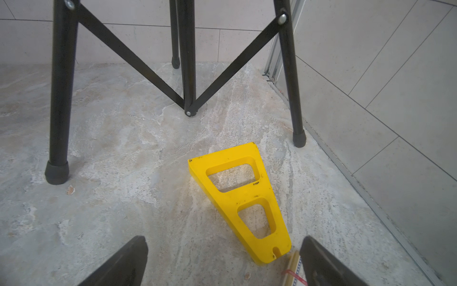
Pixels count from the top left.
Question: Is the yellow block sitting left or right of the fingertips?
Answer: Right

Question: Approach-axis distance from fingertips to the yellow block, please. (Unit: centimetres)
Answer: 7.9 centimetres

